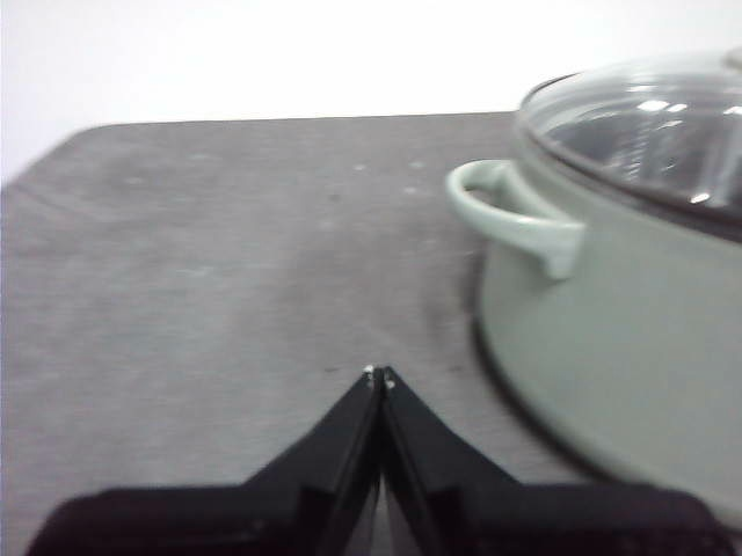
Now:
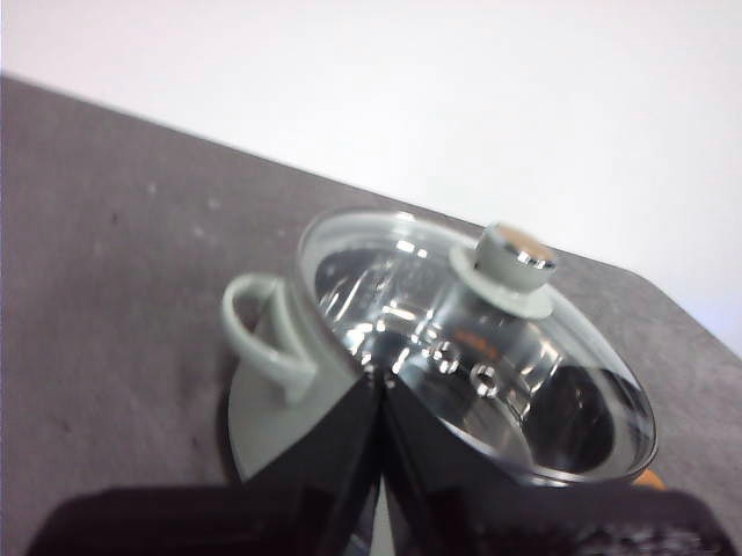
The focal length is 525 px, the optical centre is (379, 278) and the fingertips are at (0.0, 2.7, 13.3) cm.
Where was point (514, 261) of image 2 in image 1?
out of view
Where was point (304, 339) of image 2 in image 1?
[556, 200]
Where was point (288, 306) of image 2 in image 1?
[525, 177]
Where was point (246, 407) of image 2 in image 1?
[504, 304]
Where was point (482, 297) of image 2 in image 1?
out of view
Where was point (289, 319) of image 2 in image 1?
[530, 188]
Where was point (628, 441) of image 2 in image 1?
out of view
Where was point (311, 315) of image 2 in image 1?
[558, 166]
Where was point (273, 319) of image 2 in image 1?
[511, 194]
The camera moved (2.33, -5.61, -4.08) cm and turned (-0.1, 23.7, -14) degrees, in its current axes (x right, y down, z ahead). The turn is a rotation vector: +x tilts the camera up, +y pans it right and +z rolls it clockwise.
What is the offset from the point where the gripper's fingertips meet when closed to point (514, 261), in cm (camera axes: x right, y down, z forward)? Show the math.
Same point in image 1: out of view, so can't triangulate
Estimated depth ≈ 29.0 cm
Right of the camera = (x - centre x) × depth / focal length = (514 - 379) × 29.0 / 525 = 7.5 cm
Down from the camera = (y - centre y) × depth / focal length = (261 - 278) × 29.0 / 525 = -0.9 cm
Offset = (right, down, depth) - fingertips = (7.5, -0.9, 29.0) - (0.0, 2.7, 13.3) = (7.5, -3.6, 15.7) cm
If I closed now, would that point be between the fingertips? no
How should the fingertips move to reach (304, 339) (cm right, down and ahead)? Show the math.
Same point in image 1: (556, 200)
Lens distortion: small
Corrected for the turn = (556, 200) rotated by (0.1, -23.7, 14) degrees = (347, 220)
Shift in y = 220 - 339 = -119 px
Pixels from centre = 220 - 278 = -58 px
Depth = (focal length × move down - pixels from centre × move ahead) / shift = (525 × (-5.61) - (-58) × (-4.08)) / (-119) = (-2945.25 - 236.64) / (-119) = -3181.89 / (-119) = 26.7 cm
Right of the camera = (x - centre x) × depth / focal length = (304 - 379) × 26.7 / 525 = -3.8 cm
Down from the camera = (y - centre y) × depth / focal length = (339 - 278) × 26.7 / 525 = 3.1 cm
Offset = (right, down, depth) - fingertips = (-3.8, 3.1, 26.7) - (0.0, 2.7, 13.3) = (-3.8, 0.4, 13.4) cm
If I closed now, would that point be between the fingertips? no
